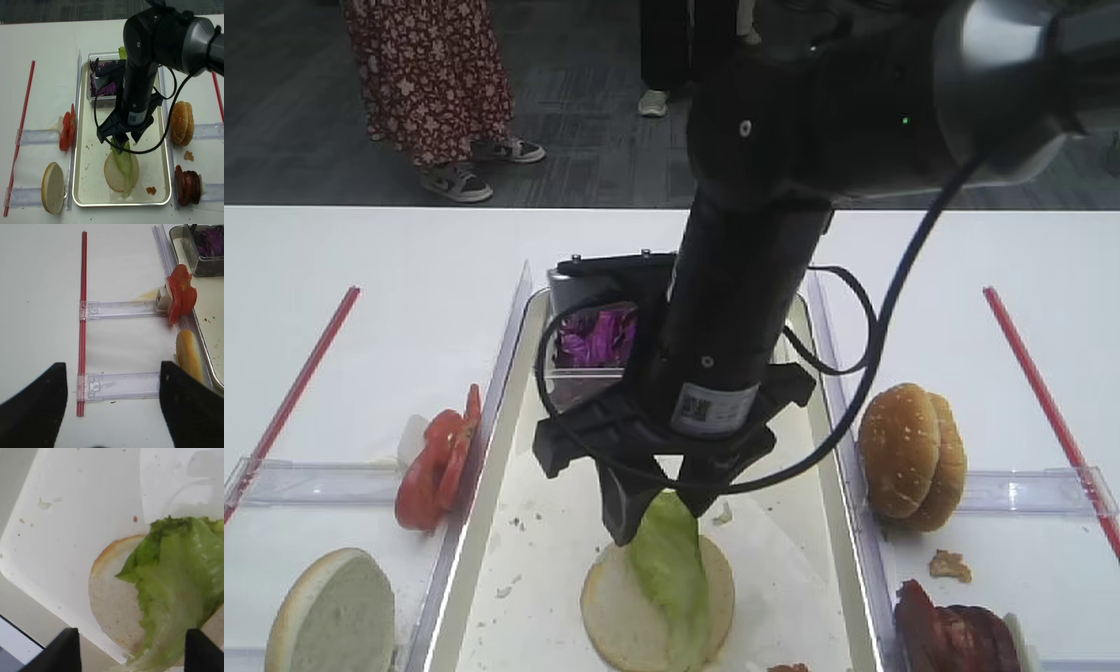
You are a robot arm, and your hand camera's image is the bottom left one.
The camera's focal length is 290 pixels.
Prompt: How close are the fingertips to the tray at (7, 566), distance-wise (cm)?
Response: Measured from the fingertips, the tray at (7, 566) is 14.6 cm away.

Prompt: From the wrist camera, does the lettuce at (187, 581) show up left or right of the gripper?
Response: The lettuce at (187, 581) lies to the gripper's right.

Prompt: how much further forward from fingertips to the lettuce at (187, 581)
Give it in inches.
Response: To be level with the lettuce at (187, 581), the gripper must still advance 1.5 in.

